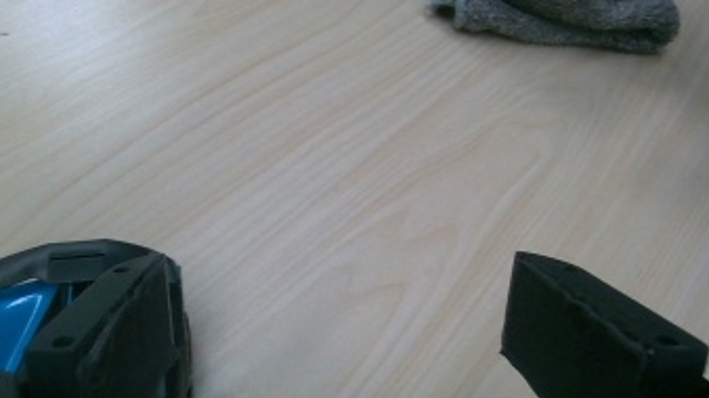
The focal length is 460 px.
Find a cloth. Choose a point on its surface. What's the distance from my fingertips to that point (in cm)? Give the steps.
Where the fingertips would meet: pixel (333, 281), depth: about 11.4 cm
Cloth: pixel (621, 26), depth: about 26.8 cm
Forward = object depth - fingertip depth = 26.8 - 11.4 = 15.4 cm
Right of the fingertips: about 18.5 cm
Down from the fingertips: about -14.1 cm
Distance = sqrt(forward^2 + right^2 + down^2) = sqrt(15.4^2 + 18.5^2 + (-14.1)^2) = 27.9 cm
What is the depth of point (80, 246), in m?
0.147
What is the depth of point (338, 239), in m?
0.200
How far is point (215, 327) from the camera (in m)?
0.176
